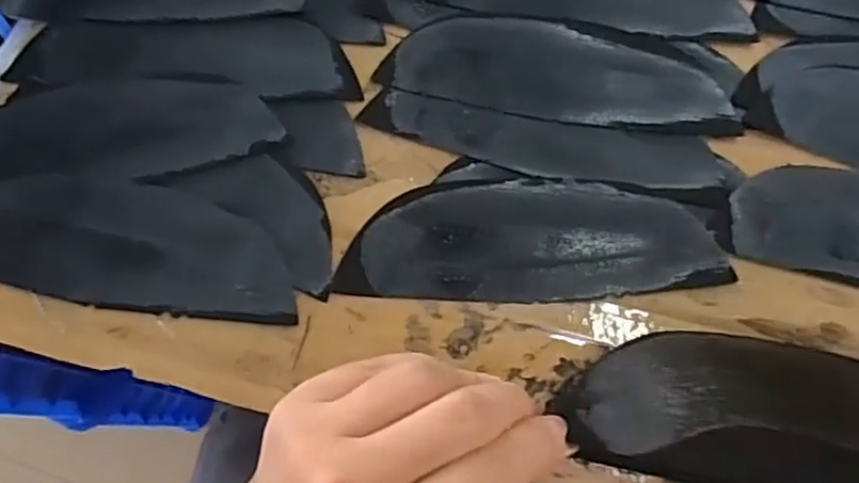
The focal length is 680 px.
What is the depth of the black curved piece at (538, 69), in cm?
28.8
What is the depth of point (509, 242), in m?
0.262
